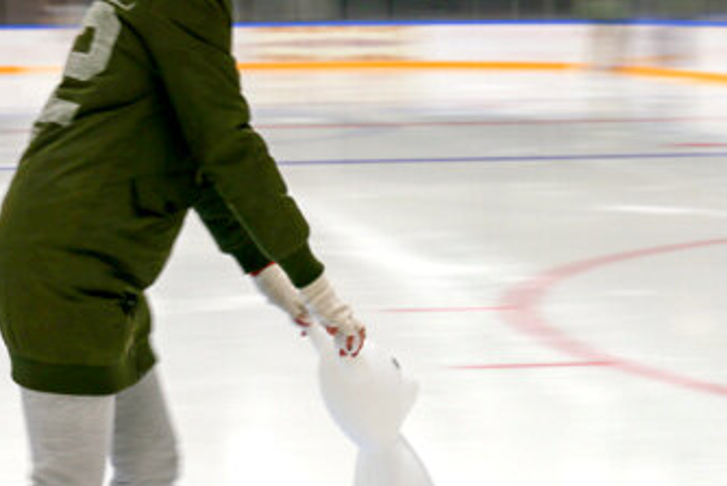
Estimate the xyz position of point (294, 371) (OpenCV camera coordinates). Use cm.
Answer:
(-21, 39, 576)

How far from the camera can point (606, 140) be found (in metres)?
15.6

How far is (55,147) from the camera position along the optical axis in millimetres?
2442

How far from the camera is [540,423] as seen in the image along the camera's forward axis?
504 centimetres

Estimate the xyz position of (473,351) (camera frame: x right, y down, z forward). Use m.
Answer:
(0.36, 0.35, 6.14)

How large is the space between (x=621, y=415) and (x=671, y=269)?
3.01 metres

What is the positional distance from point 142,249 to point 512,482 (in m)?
2.12

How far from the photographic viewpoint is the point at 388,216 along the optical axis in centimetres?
1017

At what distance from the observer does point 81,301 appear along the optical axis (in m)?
2.41

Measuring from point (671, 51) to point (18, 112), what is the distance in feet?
37.6

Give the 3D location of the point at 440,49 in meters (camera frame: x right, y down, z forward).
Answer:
(1.23, -3.09, 30.23)

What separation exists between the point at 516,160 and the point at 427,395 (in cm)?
846

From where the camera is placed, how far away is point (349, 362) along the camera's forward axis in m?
2.60

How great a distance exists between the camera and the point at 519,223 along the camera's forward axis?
32.2 feet

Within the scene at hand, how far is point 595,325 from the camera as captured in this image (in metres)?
6.63

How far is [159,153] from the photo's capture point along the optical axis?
96.6 inches

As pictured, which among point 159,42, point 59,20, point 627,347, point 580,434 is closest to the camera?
point 159,42

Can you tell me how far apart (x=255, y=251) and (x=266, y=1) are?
30211mm

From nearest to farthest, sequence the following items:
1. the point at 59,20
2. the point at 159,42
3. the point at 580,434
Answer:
the point at 159,42 < the point at 580,434 < the point at 59,20

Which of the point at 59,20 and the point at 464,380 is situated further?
the point at 59,20

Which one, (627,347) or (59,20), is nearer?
(627,347)

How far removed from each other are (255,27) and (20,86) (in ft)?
18.6

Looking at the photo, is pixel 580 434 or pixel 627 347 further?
pixel 627 347
